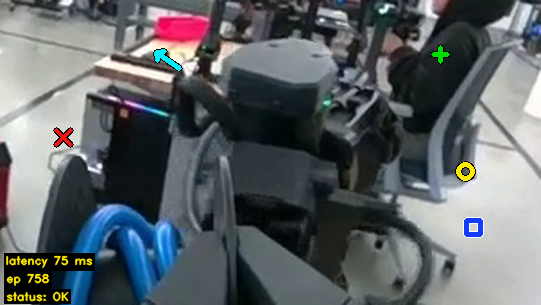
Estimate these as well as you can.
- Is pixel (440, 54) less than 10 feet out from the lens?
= Yes
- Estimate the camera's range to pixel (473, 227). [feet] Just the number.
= 11.1
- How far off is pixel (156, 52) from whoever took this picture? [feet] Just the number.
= 8.5
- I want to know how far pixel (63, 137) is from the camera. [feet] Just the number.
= 11.0
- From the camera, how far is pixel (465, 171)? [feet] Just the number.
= 8.7
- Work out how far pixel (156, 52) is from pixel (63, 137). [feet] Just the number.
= 3.7
